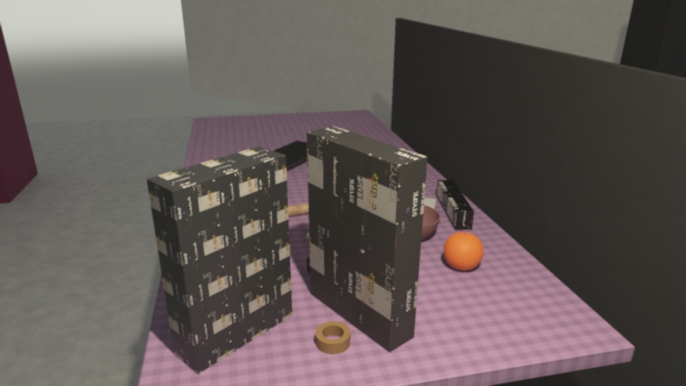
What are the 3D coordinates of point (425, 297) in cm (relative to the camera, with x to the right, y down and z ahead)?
(14.1, 17.9, 85.7)

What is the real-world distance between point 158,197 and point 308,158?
0.239m

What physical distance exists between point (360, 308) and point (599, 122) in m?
0.570

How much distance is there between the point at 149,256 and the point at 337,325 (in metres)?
2.096

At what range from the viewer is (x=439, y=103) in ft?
5.393

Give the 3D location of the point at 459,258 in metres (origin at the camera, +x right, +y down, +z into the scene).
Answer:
(0.211, 0.119, 0.906)

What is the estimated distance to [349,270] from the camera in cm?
75.5

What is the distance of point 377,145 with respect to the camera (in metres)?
0.688

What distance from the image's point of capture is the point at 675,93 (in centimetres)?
76.4

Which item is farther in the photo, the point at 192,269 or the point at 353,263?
the point at 353,263

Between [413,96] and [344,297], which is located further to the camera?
[413,96]

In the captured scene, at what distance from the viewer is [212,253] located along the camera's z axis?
65.0 centimetres

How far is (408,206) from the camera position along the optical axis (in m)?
0.652

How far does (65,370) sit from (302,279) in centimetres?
141.2

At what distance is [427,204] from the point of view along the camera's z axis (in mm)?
1190

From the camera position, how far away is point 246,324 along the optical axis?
734 mm

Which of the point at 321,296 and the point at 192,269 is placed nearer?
the point at 192,269
